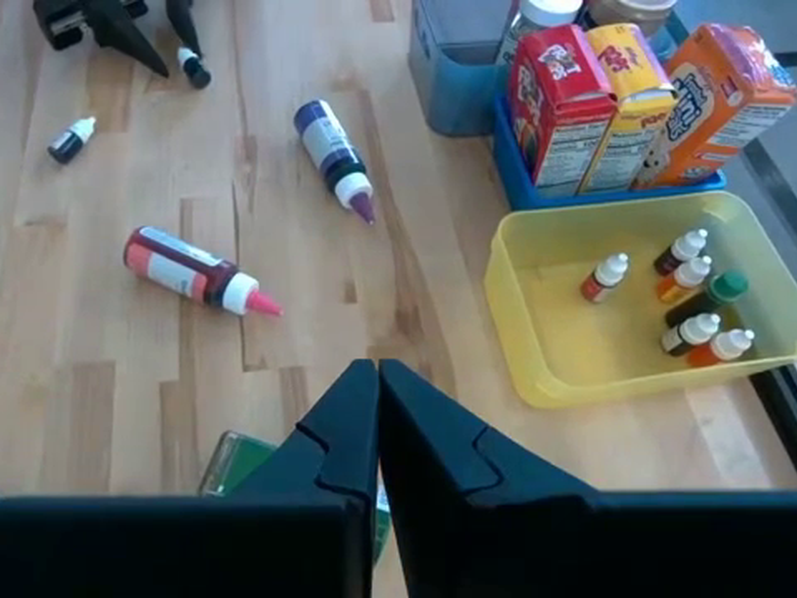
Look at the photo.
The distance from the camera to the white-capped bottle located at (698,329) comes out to 0.359 metres.
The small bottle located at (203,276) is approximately 0.032 metres in width.
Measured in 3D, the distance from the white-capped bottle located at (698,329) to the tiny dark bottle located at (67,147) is 0.495 metres.
